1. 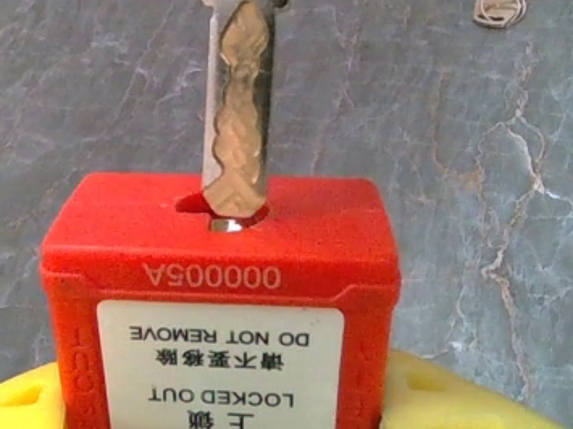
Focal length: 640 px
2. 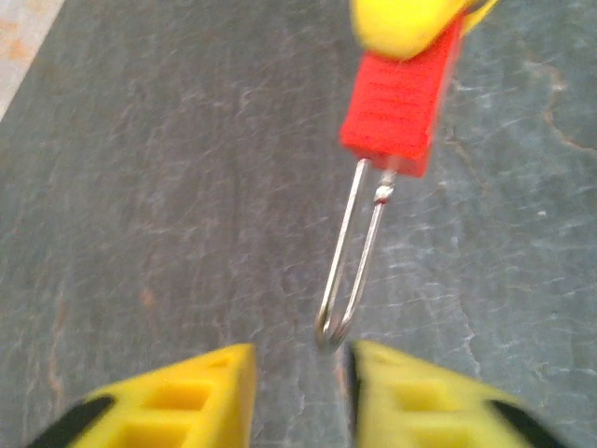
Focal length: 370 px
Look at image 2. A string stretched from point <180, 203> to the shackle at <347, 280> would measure 172 mm.
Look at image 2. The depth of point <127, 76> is 428 mm.
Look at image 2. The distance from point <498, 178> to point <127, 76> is 406 mm.
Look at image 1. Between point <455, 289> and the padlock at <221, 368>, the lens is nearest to the padlock at <221, 368>.
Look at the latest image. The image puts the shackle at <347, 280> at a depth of 265 mm.
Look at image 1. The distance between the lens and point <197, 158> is 319 mm.
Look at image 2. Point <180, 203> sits 339 mm from the camera.
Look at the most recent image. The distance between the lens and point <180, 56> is 407 mm.
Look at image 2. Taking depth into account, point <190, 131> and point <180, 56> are 107 mm apart.
